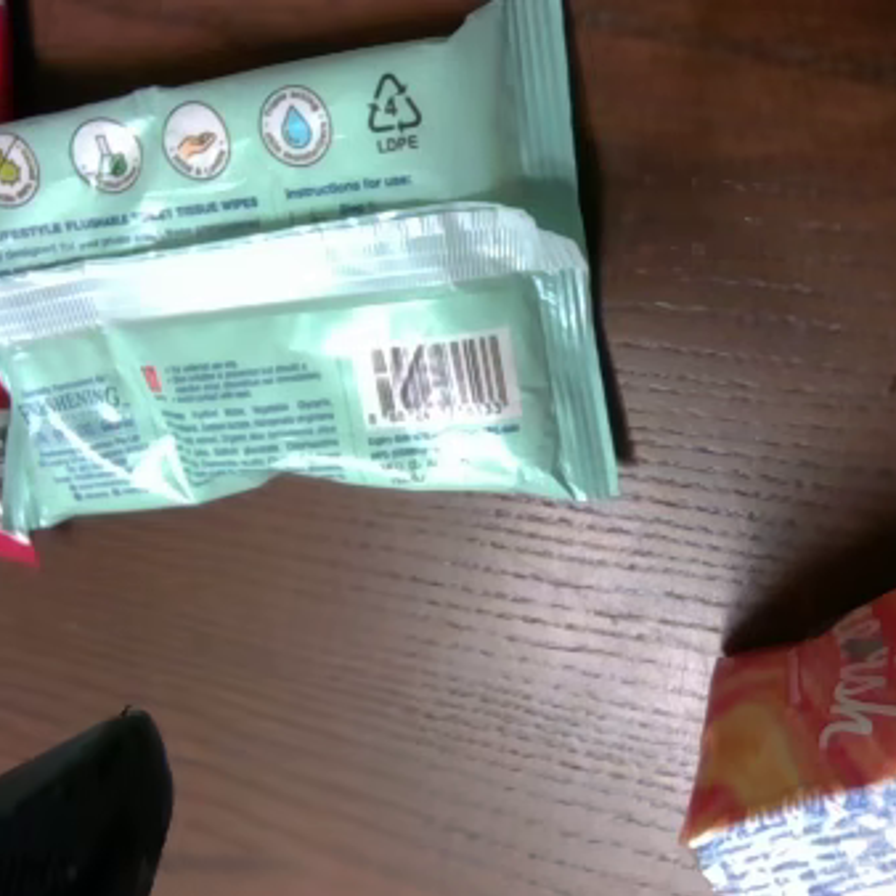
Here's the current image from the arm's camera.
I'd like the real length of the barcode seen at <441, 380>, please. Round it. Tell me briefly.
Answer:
About 0.03 metres, I think.
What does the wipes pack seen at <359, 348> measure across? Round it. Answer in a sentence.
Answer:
It's about 0.04 metres across.
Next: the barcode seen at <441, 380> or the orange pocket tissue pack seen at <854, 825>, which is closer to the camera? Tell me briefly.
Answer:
Closer: the orange pocket tissue pack
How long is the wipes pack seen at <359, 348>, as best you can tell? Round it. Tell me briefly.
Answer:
0.12 metres or so.
